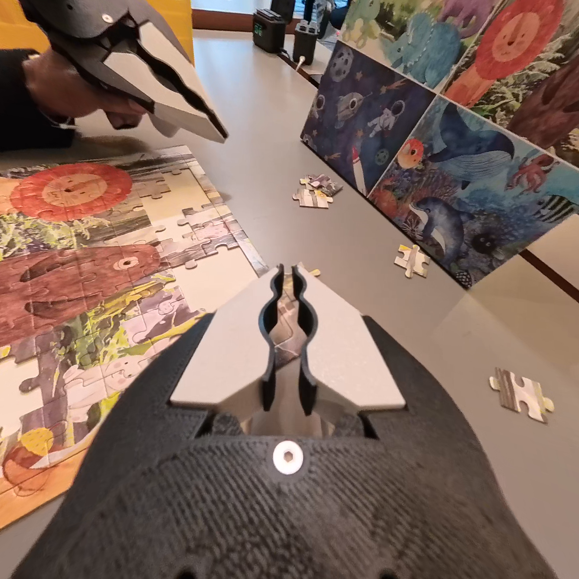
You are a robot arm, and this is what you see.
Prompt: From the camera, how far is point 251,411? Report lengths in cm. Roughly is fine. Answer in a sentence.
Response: From the viewpoint of this photo, point 251,411 is 7 cm away.

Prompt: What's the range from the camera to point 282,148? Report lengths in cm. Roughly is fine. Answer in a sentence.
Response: From where the picture was taken, point 282,148 is about 34 cm away.

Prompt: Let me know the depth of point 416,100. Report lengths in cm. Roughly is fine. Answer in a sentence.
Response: The range from the camera to point 416,100 is 24 cm.

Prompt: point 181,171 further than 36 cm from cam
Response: nope

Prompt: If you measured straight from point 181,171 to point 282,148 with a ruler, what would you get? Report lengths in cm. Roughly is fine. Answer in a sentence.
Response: Measured in 3D, the distance from point 181,171 to point 282,148 is 14 cm.

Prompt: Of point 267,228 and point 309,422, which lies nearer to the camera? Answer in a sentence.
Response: Between point 267,228 and point 309,422, the lens is nearest to point 309,422.

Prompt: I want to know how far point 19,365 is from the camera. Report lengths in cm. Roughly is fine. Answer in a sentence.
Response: Looking through the camera, point 19,365 is about 15 cm away.

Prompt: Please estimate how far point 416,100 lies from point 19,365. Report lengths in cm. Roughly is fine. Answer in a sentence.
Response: The straight-line distance between point 416,100 and point 19,365 is 39 cm.

